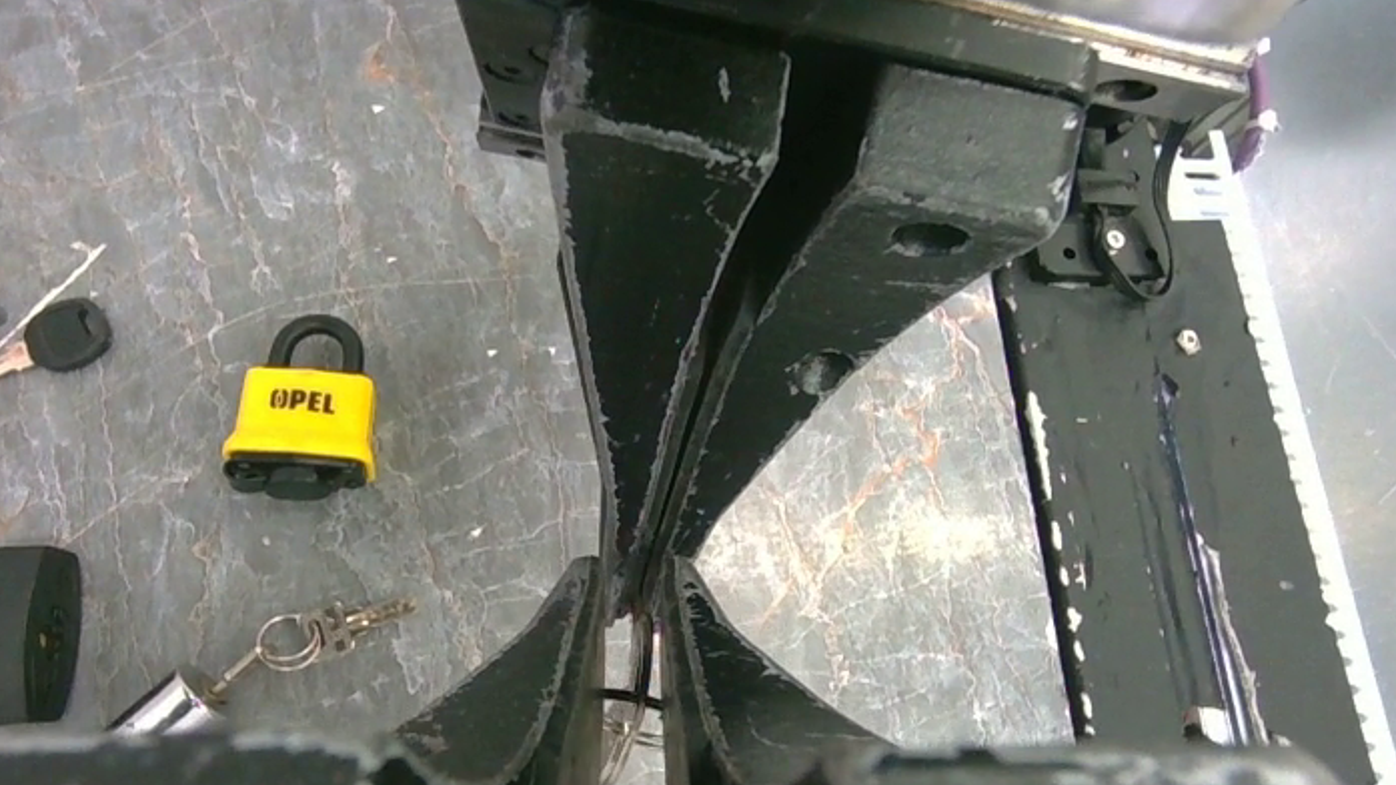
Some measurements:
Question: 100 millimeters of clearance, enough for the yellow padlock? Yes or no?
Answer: Yes.

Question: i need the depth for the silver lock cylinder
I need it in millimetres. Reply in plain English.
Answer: The camera is separated from the silver lock cylinder by 272 millimeters.

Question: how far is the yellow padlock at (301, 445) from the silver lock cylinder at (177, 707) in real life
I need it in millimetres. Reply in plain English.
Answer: Measured point to point, the silver lock cylinder at (177, 707) and the yellow padlock at (301, 445) are 92 millimeters apart.

